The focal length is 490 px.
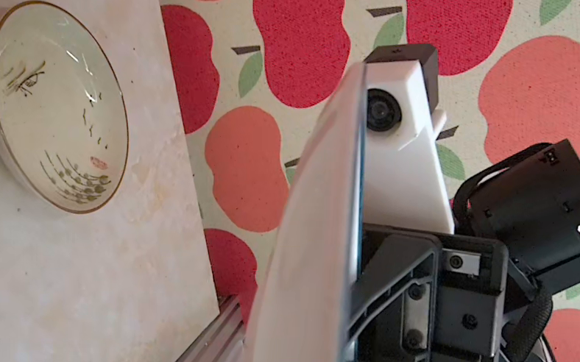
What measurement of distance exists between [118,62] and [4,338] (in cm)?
32.8

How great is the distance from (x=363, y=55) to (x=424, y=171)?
19.74 inches

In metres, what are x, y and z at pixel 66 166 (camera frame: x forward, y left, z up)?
(0.455, 0.216, 0.012)

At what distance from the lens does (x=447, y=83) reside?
0.69 meters

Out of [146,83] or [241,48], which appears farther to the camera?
[241,48]

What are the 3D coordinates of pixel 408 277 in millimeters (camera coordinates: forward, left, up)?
(213, -49, -39)

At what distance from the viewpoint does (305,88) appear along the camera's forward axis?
2.413 ft

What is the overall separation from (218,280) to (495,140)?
1.526ft

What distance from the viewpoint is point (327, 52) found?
0.72 m

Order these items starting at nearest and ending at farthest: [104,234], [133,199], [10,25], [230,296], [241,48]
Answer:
[10,25] < [104,234] < [133,199] < [241,48] < [230,296]

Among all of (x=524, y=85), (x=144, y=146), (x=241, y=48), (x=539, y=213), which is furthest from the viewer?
(x=241, y=48)

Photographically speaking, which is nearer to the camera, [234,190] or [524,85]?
[524,85]

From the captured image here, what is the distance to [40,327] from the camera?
0.40 m

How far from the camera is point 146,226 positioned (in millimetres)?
582

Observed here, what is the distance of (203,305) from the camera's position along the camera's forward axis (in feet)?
2.28

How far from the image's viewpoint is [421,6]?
68.3 centimetres

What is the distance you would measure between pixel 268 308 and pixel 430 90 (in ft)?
0.56

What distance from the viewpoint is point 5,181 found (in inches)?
15.31

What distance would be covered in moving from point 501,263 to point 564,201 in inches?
2.76

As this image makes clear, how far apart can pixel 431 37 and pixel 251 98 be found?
0.26 m

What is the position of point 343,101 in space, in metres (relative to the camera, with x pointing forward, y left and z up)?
(0.102, -0.010, 0.015)

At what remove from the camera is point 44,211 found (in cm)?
42.7

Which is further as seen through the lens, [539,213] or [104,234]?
[104,234]
